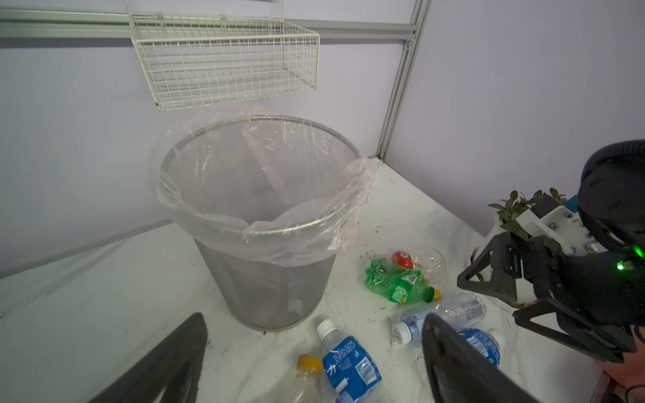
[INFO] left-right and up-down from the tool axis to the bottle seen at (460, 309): 26.8 centimeters to the right, 27.1 centimeters down.
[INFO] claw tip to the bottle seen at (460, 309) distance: 44.1 centimeters.
